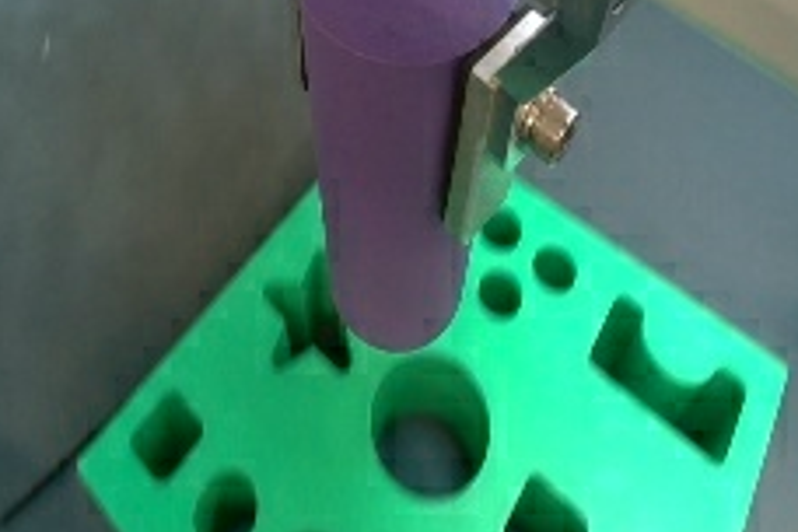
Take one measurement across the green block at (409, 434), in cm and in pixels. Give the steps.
Physical span ≈ 28.7 cm
Edge pixels: (106, 434), (768, 434)
Apparent span = 768 - 106 = 662 px
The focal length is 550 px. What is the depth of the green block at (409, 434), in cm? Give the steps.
Distance = focal length * physical span / apparent span = 550 * 28.7 / 662 = 23.8 cm
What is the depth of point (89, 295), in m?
0.285
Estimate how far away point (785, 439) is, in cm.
28.3
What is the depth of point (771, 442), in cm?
28.2
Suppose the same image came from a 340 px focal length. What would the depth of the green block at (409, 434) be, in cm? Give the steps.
Distance = focal length * physical span / apparent span = 340 * 28.7 / 662 = 14.7 cm
